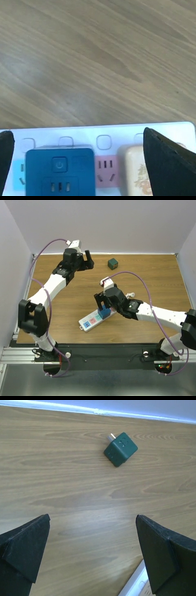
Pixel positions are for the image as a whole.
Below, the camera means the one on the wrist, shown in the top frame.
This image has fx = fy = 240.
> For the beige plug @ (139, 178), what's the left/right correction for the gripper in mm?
right 50mm
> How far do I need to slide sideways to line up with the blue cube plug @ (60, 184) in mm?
left 16mm
